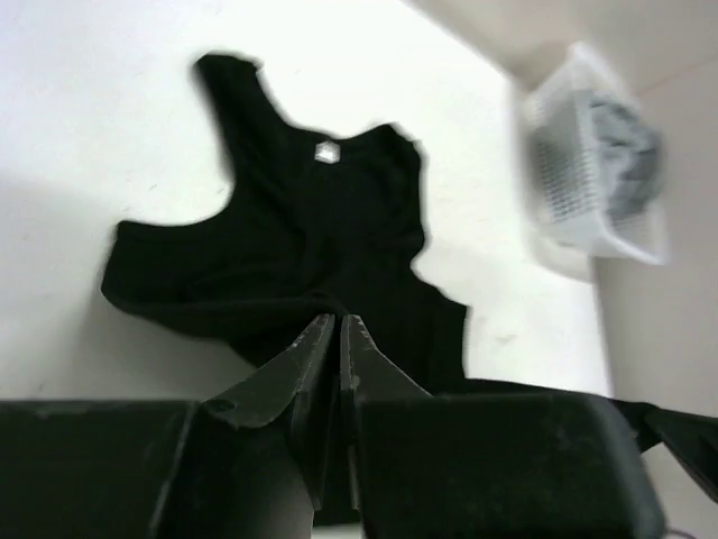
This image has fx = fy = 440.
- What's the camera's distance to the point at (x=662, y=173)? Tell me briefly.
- Around 78.5 centimeters.
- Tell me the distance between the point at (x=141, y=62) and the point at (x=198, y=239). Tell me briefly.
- ~15.0 centimeters
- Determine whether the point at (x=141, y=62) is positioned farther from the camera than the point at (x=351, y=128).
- No
